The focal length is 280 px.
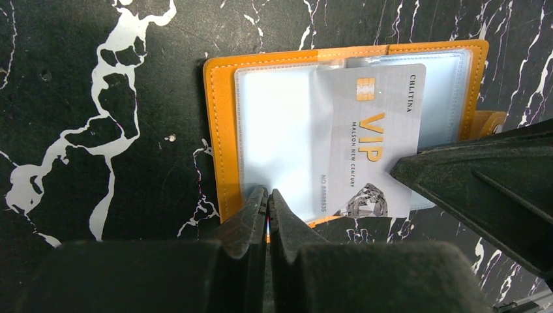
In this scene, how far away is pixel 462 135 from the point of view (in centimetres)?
16.5

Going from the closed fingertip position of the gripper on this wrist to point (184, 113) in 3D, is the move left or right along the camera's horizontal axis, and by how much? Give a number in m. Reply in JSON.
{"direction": "left", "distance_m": 0.036}

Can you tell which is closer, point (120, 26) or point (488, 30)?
point (120, 26)

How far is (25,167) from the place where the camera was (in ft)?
0.35

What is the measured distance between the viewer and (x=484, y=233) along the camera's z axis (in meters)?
0.14

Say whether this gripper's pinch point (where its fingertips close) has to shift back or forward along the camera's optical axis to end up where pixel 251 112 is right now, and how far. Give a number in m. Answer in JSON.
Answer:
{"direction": "back", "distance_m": 0.019}

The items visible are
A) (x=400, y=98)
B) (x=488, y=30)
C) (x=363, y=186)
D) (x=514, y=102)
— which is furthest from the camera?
(x=514, y=102)

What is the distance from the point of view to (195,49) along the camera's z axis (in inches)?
4.64

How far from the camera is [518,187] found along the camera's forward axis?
128mm

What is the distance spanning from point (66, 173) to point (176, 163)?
0.04 metres

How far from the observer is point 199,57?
0.391 ft

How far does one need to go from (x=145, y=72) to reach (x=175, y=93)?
14mm

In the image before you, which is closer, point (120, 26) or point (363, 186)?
point (120, 26)

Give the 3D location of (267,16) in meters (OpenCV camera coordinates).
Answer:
(-0.002, -0.064, 0.126)

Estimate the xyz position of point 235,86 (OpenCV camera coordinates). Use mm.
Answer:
(-16, -32, 123)

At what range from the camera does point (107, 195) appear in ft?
0.40

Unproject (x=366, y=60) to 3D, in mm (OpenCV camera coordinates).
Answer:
(48, -50, 143)

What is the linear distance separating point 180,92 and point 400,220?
18.5 centimetres

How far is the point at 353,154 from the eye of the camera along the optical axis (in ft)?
0.49

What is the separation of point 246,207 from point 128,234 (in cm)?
6.2

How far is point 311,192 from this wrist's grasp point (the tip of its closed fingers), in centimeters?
2.6

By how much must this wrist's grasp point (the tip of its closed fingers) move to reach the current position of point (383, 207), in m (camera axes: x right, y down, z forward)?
(0.066, 0.010, 0.011)

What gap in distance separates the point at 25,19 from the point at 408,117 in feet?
0.52

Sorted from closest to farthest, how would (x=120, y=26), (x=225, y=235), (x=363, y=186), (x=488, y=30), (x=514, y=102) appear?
(x=225, y=235) < (x=120, y=26) < (x=363, y=186) < (x=488, y=30) < (x=514, y=102)

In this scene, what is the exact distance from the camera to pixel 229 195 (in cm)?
14.2

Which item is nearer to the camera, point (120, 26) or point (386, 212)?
point (120, 26)

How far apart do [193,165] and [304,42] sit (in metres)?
0.08
